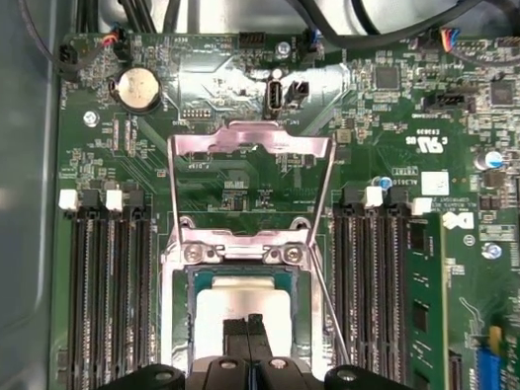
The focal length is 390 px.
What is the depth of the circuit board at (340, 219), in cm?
18.9
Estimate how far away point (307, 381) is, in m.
0.10
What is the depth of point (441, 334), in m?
0.15
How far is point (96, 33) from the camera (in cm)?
19.7
